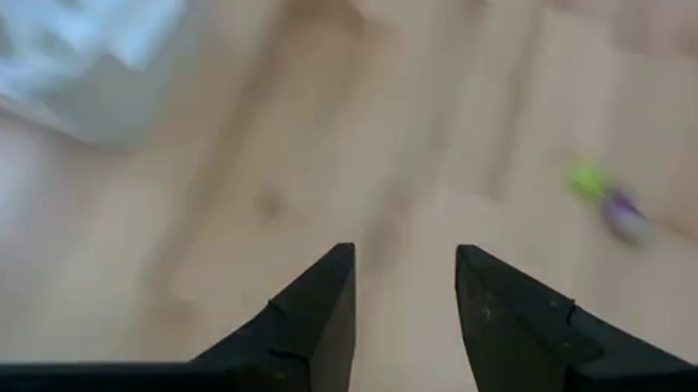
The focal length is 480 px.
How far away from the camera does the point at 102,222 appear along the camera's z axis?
27.8 centimetres

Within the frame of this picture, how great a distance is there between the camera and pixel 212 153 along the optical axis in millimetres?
292

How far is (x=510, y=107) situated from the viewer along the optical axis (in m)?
0.296

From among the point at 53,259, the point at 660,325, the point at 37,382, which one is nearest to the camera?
the point at 37,382

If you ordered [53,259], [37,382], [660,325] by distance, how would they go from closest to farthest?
1. [37,382]
2. [660,325]
3. [53,259]

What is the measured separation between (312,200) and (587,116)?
0.179 meters

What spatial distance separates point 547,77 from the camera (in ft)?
0.994

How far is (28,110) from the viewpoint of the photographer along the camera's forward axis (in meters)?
0.275

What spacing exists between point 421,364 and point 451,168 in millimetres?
112

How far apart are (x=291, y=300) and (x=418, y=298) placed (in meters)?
0.187

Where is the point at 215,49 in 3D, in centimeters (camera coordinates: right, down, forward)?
(-9.0, -10.0, 32.2)

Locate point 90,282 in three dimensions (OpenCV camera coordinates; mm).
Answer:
(-141, 47, 265)

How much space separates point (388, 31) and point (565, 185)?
153mm

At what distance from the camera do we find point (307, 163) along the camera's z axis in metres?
0.287

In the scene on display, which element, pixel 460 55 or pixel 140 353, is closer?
pixel 140 353

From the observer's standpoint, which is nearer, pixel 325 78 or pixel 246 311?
pixel 246 311

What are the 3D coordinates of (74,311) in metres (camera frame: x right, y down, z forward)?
(-0.147, 0.062, 0.260)

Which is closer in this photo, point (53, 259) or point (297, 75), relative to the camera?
point (53, 259)

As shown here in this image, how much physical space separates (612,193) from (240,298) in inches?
8.63

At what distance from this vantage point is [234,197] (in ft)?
0.920

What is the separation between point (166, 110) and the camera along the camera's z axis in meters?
0.305

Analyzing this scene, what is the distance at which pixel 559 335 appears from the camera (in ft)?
0.214

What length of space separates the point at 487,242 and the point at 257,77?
0.178 metres
